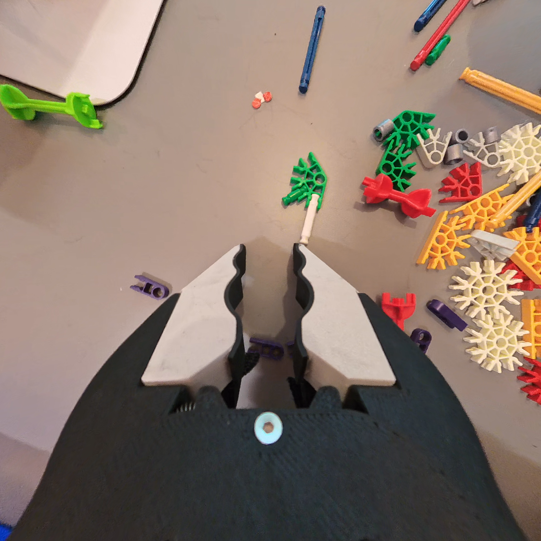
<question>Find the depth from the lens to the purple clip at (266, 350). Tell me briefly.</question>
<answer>I'd say 5.9 inches.</answer>
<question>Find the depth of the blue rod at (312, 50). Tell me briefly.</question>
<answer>I'd say 5.9 inches.</answer>
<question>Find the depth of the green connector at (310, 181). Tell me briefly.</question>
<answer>I'd say 5.9 inches.</answer>
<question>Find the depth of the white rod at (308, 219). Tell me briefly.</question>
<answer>I'd say 5.9 inches.</answer>
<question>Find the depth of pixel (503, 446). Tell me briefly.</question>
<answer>I'd say 5.9 inches.</answer>
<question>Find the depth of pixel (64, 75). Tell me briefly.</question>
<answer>I'd say 6.1 inches.</answer>
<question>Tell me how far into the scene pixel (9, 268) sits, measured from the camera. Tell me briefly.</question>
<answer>That's 6.2 inches.</answer>
